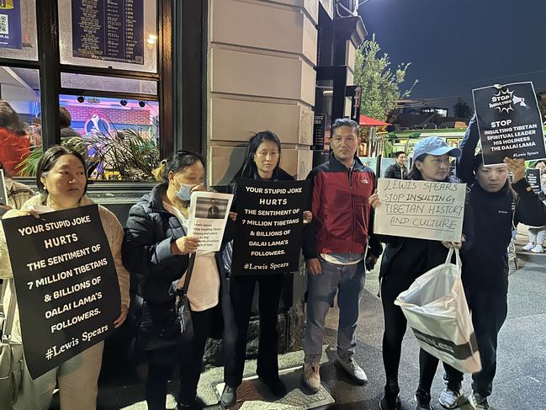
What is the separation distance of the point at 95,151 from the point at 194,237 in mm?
1797

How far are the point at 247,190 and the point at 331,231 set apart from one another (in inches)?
32.8

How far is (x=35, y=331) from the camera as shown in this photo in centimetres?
180

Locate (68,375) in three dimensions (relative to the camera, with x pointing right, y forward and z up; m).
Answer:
(-1.18, 2.14, -0.99)

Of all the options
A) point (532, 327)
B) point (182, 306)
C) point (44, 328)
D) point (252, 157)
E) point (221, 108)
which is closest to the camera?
point (44, 328)

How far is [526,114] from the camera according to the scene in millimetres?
2551

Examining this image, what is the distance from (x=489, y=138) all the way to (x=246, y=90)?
2.10m

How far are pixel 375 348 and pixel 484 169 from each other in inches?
90.8

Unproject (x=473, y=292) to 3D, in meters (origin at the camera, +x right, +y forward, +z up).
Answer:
(1.51, 2.79, -0.66)

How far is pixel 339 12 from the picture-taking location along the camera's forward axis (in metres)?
5.60

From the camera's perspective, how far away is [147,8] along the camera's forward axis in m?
3.29

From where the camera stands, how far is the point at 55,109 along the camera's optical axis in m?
3.14

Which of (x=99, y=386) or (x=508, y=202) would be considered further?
(x=99, y=386)

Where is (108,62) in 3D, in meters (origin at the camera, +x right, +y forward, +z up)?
(-1.45, 3.27, 1.25)

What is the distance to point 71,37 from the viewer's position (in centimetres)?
312

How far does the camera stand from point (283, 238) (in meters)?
2.92

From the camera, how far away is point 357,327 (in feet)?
15.1

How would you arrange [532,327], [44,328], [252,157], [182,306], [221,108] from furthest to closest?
[532,327] > [221,108] > [252,157] > [182,306] > [44,328]

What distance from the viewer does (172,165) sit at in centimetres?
241

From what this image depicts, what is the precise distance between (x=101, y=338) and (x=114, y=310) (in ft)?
0.53

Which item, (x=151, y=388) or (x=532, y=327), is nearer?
(x=151, y=388)

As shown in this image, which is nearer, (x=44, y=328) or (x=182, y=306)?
(x=44, y=328)

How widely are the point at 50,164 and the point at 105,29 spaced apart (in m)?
1.77
